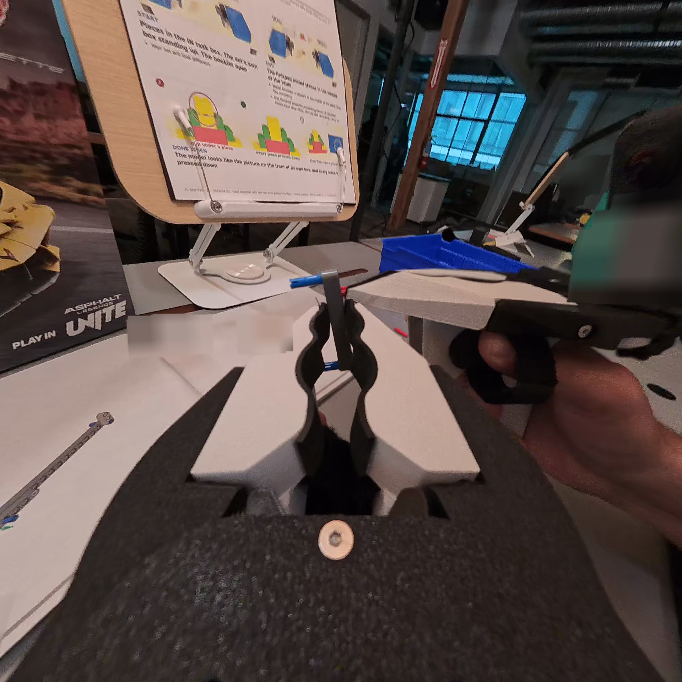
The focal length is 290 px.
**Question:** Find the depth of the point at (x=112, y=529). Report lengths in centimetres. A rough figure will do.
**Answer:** Estimated at 5 centimetres.

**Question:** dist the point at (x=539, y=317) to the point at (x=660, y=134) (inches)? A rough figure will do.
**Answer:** Close to 4 inches.

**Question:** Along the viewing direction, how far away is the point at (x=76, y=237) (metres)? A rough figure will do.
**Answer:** It's 0.25 metres away.

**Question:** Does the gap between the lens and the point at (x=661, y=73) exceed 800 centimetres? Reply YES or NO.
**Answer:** NO

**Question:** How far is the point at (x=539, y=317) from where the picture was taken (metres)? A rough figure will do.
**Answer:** Approximately 0.12 metres.

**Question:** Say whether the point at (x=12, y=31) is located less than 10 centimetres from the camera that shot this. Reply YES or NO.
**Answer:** NO

